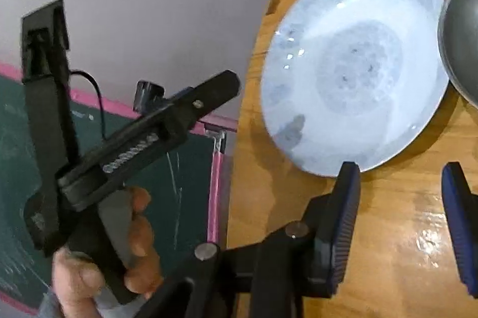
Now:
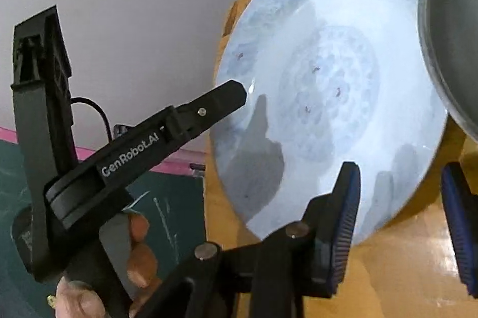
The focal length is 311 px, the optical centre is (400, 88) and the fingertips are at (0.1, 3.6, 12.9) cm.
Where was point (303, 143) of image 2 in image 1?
[339, 102]
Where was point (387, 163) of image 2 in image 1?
[401, 118]
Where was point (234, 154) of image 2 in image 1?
[279, 107]
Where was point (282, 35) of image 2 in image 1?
[327, 22]
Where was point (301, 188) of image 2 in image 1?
[336, 135]
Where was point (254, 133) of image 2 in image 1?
[296, 93]
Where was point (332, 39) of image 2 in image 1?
[369, 30]
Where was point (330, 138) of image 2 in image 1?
[361, 100]
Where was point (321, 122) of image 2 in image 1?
[355, 88]
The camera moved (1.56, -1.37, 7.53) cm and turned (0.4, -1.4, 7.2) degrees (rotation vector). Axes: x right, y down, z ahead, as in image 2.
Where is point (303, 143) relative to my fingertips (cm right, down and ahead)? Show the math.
Match in image 1: (339, 102)
Lens distortion: too large to triangulate
Depth ≈ 18.0 cm
Right of the camera ≈ -5.9 cm
Down from the camera ≈ 3.3 cm
From the fingertips = (right, down, depth) − fingertips = (-5.9, 3.3, 18.0) − (0.1, 3.6, 12.9) = (-6.0, -0.3, 5.1) cm
If I closed now, would that point be between the fingertips? no
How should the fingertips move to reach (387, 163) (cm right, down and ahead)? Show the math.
Match in image 1: (401, 118)
Lens distortion: small
Corrected for the turn = (401, 118) rotated by (-0.4, 1.4, -7.2) degrees = (412, 119)
Disparity in y = 119 − 163 = -44 px
Pixels from centre = 119 − 88 = 31 px
Depth = (focal length × move down − pixels from centre × move ahead) ÷ disparity = (311 × (-1.37) − 31 × 7.53) ÷ (-44) = (-426.07 − 233.43) ÷ (-44) = -659.5 ÷ (-44) = 15.0 cm
Right of the camera = (x − centre x) × depth ÷ focal length = (387 − 400) × 15.0 ÷ 311 = -0.6 cm
Down from the camera = (y − centre y) × depth ÷ focal length = (163 − 88) × 15.0 ÷ 311 = 3.6 cm
From the fingertips = (right, down, depth) − fingertips = (-0.6, 3.6, 15.0) − (0.1, 3.6, 12.9) = (-0.7, 0.0, 2.1) cm
If I closed now, would that point be between the fingertips? no
